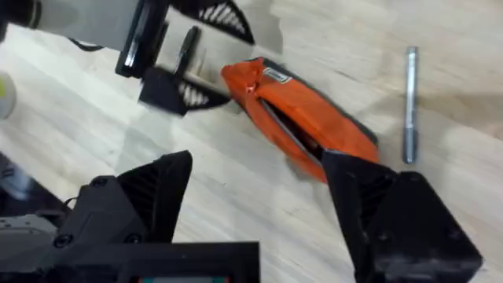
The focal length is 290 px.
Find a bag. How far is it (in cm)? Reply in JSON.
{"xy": [302, 118], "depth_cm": 30.6}
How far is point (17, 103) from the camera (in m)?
0.64
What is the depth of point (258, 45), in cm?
42.3
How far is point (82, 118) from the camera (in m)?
0.57
